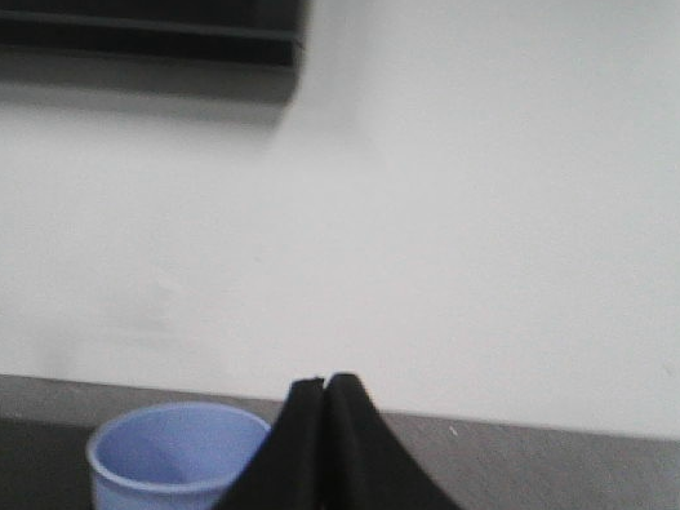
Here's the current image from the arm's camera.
Input: Determine whether pixel column 386, row 360 is located at a distance greater than 100 cm from the camera.
Output: no
Input: does pixel column 636, row 288 exceed 110 cm in distance from the camera
Output: no
Input: Range to pixel column 128, row 31? Answer in centimeters. Answer in a sentence.
Output: Pixel column 128, row 31 has a depth from the camera of 48.3 cm.
Input: How much distance lies between pixel column 234, row 51 and pixel column 128, row 31, point to point? Answer in centimeters. Answer in a sentence.
Output: Taking depth into account, pixel column 234, row 51 and pixel column 128, row 31 are 8.4 cm apart.
Input: Compute the depth of pixel column 234, row 51 in camera coordinates. Answer in centimeters. Answer in a sentence.
Output: As far as I can tell, pixel column 234, row 51 is 47.6 cm from the camera.
Input: Depth reading at pixel column 132, row 247? Answer in centimeters. Answer in a sentence.
Output: The range from the camera to pixel column 132, row 247 is 57.7 cm.
Input: Is pixel column 225, row 36 less than 20 cm away from where the picture was taken?
Output: no
Input: So how far away from us is pixel column 85, row 20 in this picture? Answer in centimeters. Answer in a sentence.
Output: The distance from the camera to pixel column 85, row 20 is 48.6 cm.
